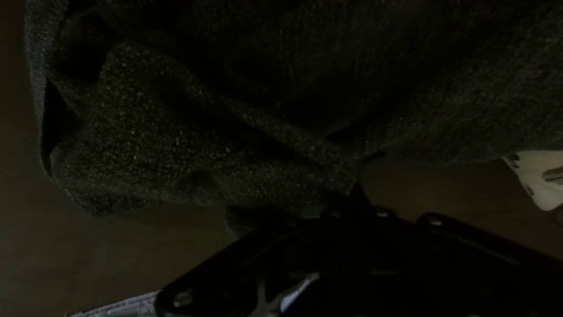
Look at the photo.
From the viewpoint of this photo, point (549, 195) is 31.7cm away.
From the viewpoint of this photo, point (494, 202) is 36.6cm away.
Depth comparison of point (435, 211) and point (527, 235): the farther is point (435, 211).
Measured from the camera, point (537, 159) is 31.0cm away.
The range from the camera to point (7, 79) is 25.4cm.
